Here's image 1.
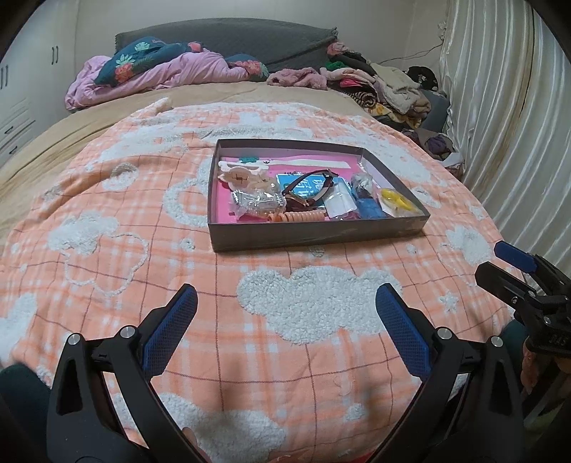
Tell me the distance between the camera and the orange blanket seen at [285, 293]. 21.0 centimetres
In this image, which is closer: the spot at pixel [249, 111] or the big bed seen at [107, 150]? the big bed seen at [107, 150]
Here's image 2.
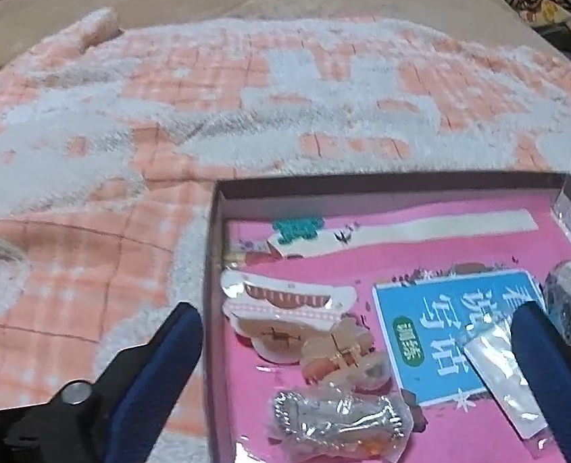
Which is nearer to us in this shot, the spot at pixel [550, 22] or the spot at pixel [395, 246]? the spot at pixel [395, 246]
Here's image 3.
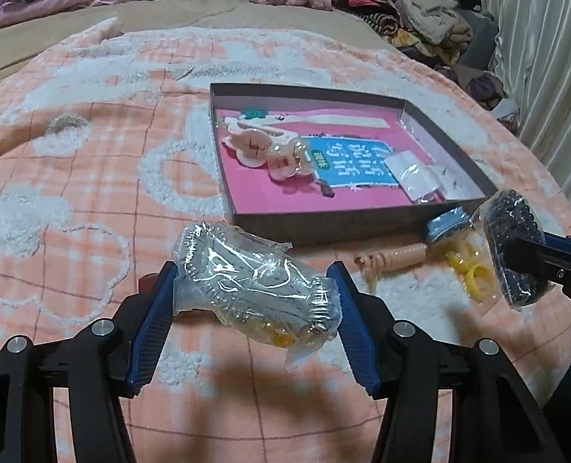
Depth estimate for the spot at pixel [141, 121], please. 30.3 centimetres
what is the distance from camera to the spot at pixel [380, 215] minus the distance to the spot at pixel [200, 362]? 6.2 centimetres
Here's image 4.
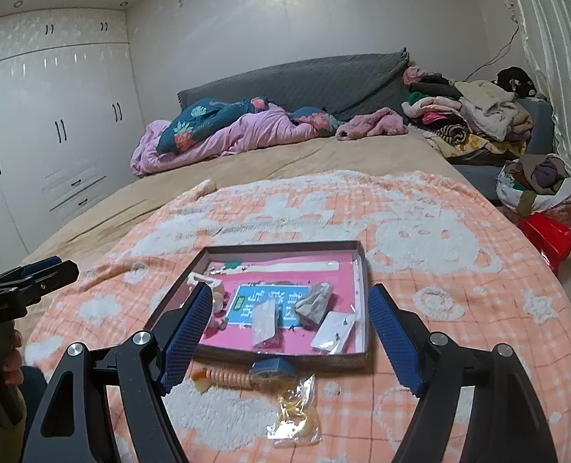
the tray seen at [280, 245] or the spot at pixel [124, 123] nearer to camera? the tray seen at [280, 245]
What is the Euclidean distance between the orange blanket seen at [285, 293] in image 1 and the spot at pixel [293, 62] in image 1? 208.2 centimetres
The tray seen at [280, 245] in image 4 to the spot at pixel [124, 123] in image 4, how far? 284.2 centimetres
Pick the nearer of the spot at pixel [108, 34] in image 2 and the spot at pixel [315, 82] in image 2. the spot at pixel [315, 82] in image 2
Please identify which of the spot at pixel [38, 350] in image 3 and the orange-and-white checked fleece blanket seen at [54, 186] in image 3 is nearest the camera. the spot at pixel [38, 350] in image 3
